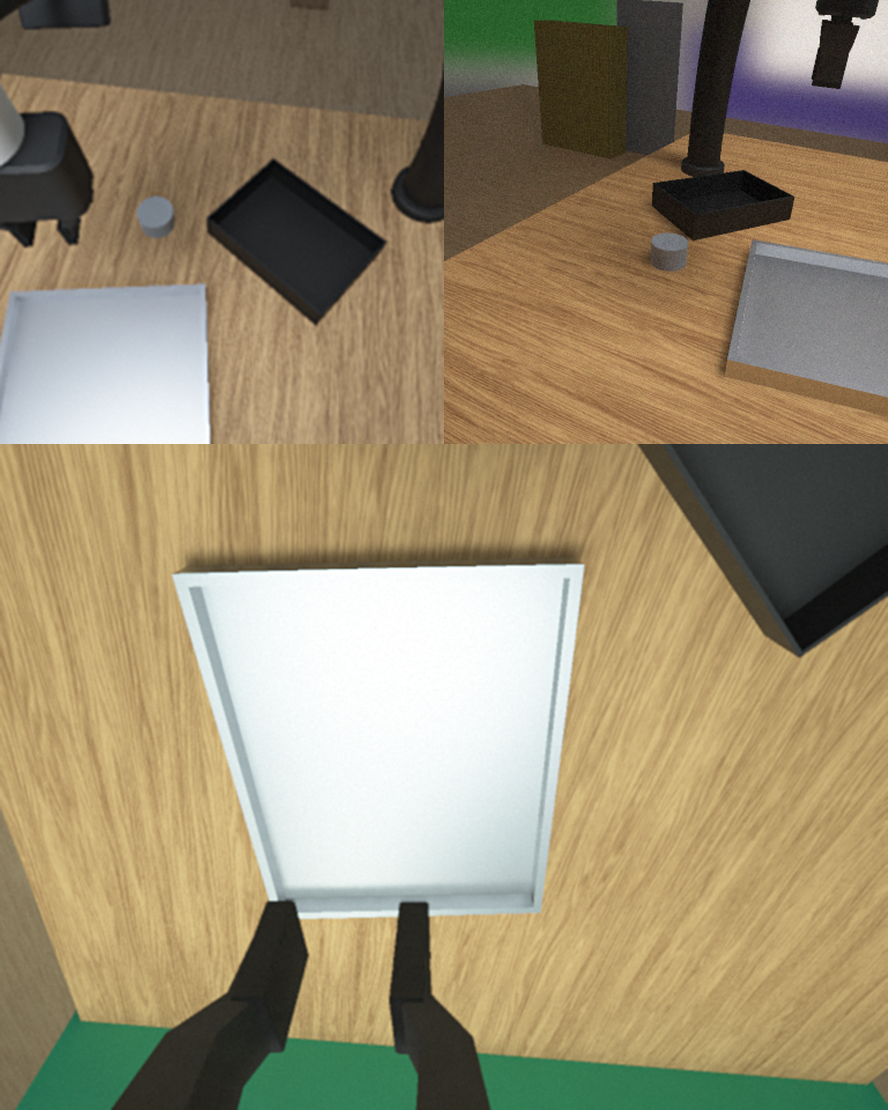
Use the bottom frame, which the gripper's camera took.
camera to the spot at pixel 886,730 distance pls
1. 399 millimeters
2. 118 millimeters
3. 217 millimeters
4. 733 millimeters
1
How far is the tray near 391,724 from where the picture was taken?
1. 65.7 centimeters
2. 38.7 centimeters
2
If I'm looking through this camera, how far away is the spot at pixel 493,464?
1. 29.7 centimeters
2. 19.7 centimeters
1
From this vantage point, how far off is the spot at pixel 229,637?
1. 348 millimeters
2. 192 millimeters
1
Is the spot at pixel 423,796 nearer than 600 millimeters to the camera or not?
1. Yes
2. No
1
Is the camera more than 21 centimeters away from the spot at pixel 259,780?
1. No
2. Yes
2
